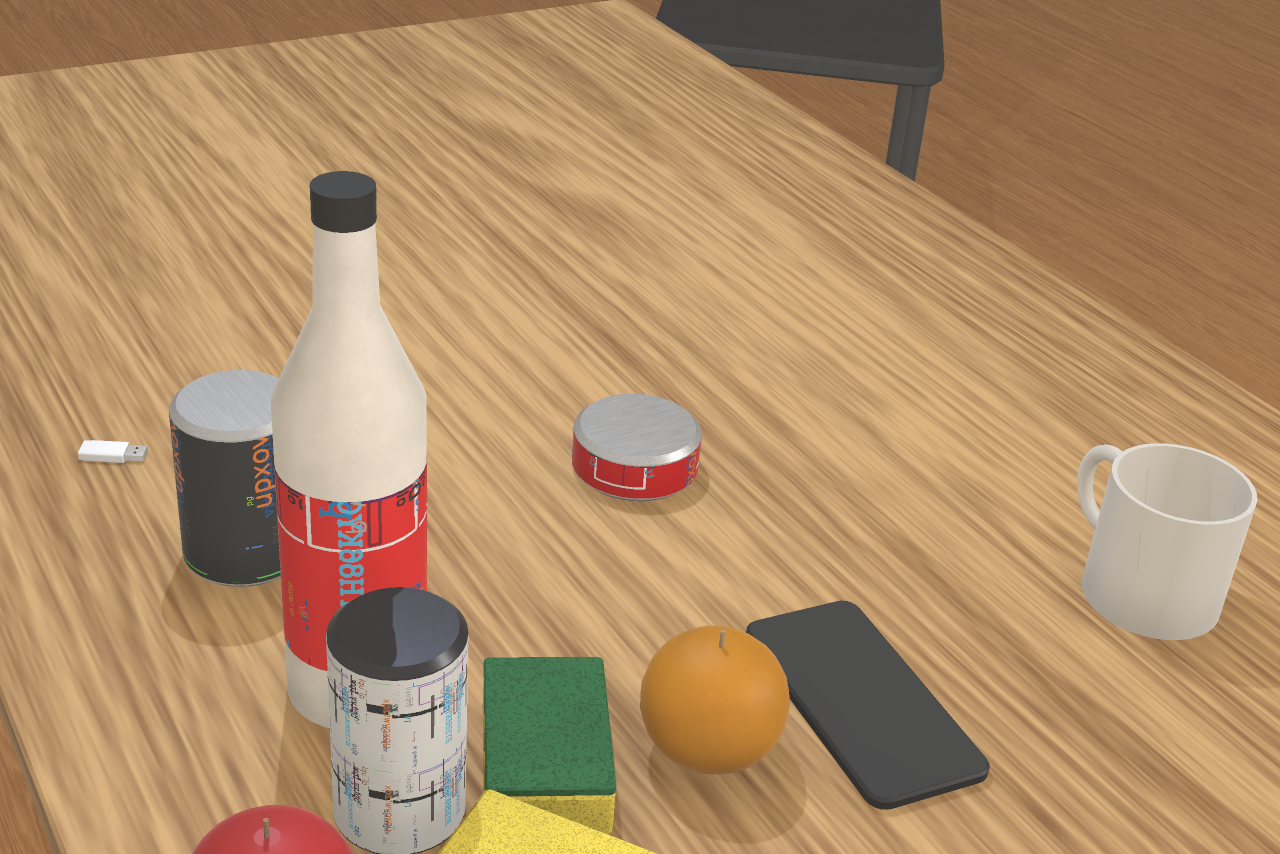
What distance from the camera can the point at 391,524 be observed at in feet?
2.741

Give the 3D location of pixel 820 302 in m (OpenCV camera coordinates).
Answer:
(0.144, -0.100, 1.345)

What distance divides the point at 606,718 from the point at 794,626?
0.530 ft

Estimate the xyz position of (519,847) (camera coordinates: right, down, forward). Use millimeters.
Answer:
(-56, 196, 784)

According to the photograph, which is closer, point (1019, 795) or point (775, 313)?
point (1019, 795)

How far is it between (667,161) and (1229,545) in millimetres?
731

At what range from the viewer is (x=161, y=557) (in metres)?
1.013

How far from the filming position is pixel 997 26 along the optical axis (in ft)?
13.296

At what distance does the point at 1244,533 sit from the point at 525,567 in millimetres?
428

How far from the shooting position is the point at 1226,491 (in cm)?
102.6

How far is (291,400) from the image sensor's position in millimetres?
804

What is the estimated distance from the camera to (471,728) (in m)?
0.907

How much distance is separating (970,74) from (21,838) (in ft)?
9.014

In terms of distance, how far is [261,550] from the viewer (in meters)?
0.980

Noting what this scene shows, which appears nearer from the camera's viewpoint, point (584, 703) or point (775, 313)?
point (584, 703)

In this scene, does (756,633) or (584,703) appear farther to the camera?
(756,633)

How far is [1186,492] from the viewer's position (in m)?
1.048
